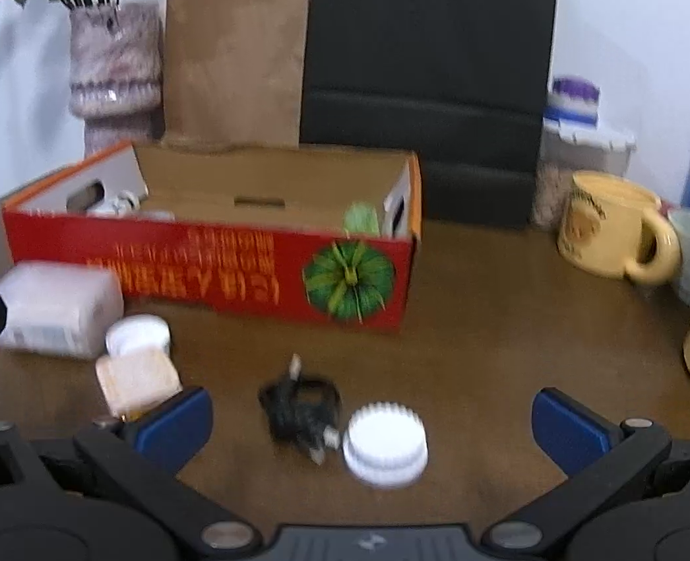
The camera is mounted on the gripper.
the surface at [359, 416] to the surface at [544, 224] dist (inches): 14.7
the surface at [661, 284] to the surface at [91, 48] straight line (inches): 27.5
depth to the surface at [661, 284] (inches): 16.1
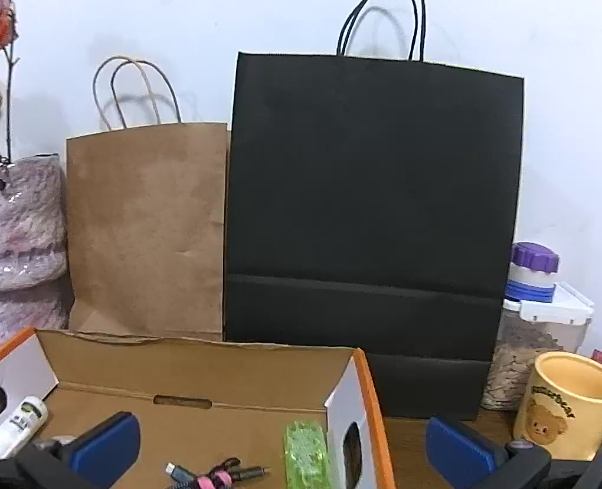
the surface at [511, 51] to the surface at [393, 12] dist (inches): 5.4
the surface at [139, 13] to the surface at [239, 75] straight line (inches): 8.5
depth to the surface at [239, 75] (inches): 14.2
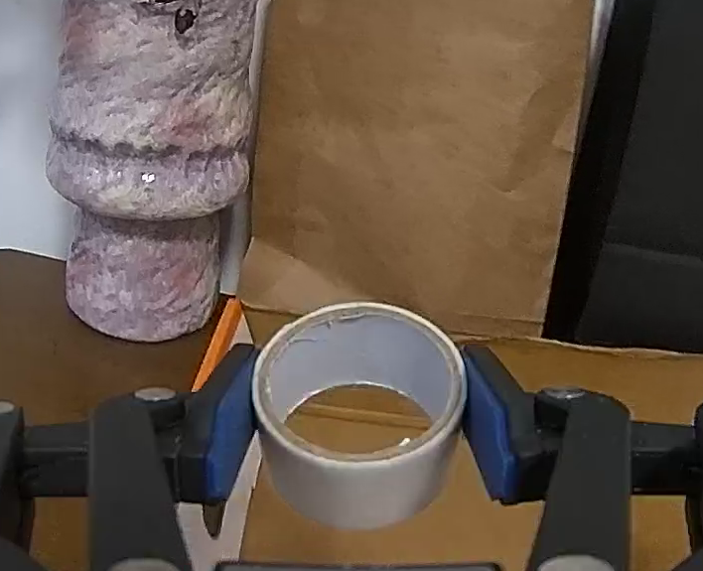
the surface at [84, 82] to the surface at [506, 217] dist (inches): 10.5
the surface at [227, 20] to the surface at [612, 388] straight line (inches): 12.4
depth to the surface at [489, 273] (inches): 18.3
